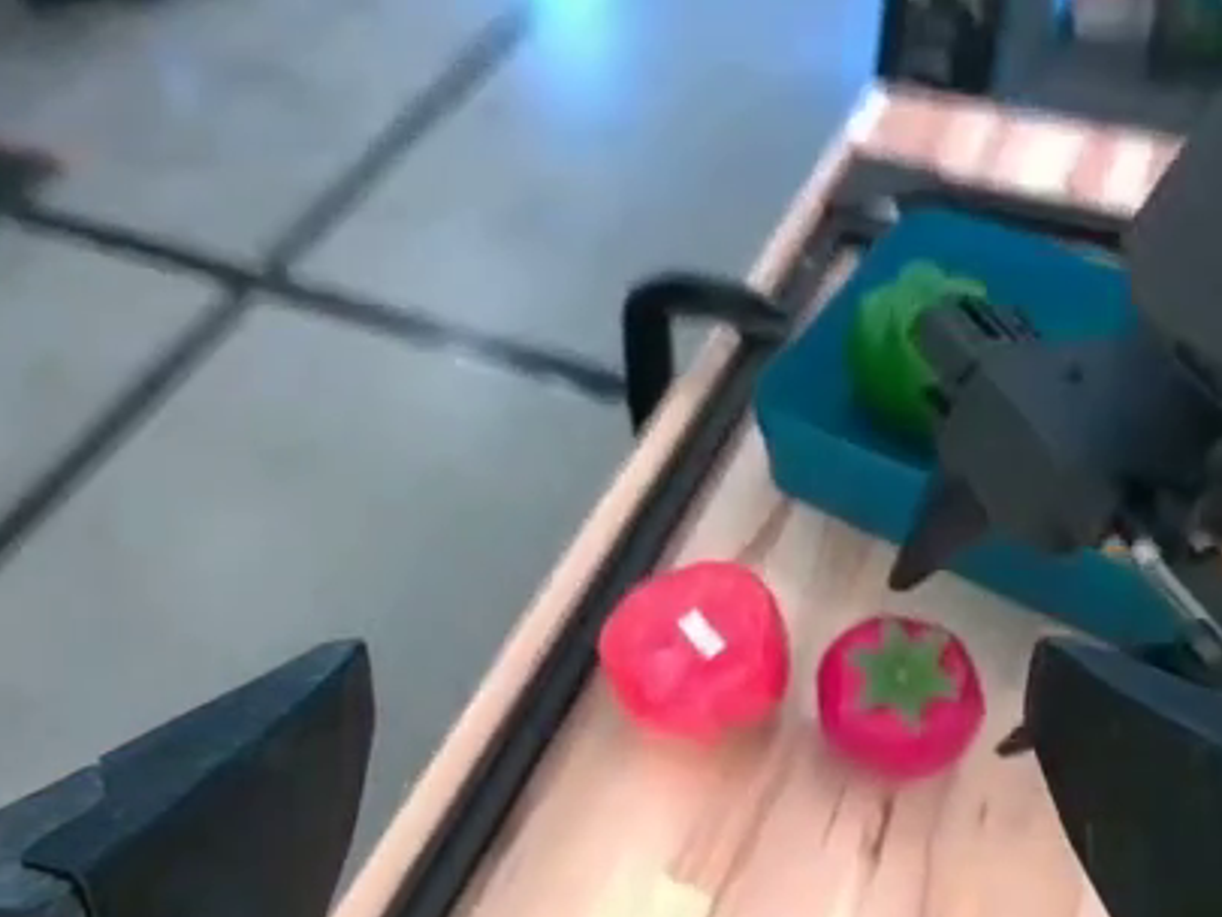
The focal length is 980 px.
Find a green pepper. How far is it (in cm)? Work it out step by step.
Location: (891, 372)
Edges: (877, 419), (934, 267)
Size in the image = sqrt((934 - 877)^2 + (419 - 267)^2) = 162 px
Real size ≈ 8.2 cm
Depth = focal length * real size / size in the image = 980 * 8.2 / 162 = 49.6 cm
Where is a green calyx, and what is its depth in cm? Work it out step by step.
Location: (906, 674)
Edges: (895, 623), (915, 724)
Size in the image = sqrt((915 - 895)^2 + (724 - 623)^2) = 103 px
Real size ≈ 4.0 cm
Depth = focal length * real size / size in the image = 980 * 4.0 / 103 = 38.1 cm
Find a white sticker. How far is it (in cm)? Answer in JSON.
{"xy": [698, 628], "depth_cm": 40.1}
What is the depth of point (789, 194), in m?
2.021
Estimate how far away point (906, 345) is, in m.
0.486
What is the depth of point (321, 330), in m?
1.908
